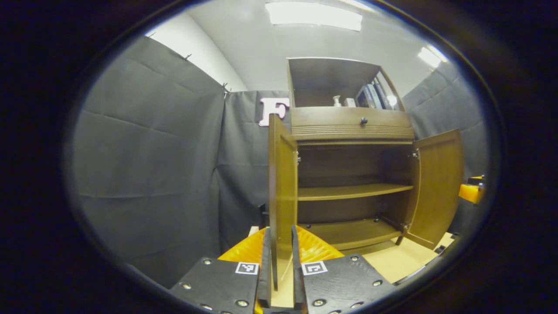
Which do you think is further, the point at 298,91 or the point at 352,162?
the point at 298,91

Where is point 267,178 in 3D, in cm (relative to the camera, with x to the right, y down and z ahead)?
(-8.7, 17.5, 110.6)

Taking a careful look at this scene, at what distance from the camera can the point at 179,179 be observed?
2.177ft

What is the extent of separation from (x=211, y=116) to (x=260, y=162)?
62.4 cm

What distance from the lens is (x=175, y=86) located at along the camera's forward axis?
24.65 inches

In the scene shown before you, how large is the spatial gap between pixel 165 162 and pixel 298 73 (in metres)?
1.07

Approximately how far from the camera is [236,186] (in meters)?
1.06

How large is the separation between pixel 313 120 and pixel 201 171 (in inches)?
31.40

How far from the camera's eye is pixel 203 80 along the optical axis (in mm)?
931

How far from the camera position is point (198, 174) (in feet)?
2.70

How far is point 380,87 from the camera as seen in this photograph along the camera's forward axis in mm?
621

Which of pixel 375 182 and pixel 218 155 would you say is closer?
pixel 375 182

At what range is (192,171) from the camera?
2.553 feet

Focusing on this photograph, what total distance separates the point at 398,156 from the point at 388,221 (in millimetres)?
457

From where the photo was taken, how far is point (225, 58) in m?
1.69

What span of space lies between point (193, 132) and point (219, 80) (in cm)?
120.7

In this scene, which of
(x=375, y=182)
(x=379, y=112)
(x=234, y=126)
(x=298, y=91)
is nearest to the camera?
(x=379, y=112)

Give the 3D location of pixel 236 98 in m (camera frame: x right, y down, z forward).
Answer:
(-0.440, -0.733, 1.313)

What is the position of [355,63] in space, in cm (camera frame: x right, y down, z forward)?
(50.6, -70.3, 59.4)

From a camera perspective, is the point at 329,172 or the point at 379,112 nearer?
the point at 379,112

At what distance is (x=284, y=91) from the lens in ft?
4.61

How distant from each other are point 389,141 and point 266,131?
973 millimetres

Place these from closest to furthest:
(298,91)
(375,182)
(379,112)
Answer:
(379,112) → (375,182) → (298,91)
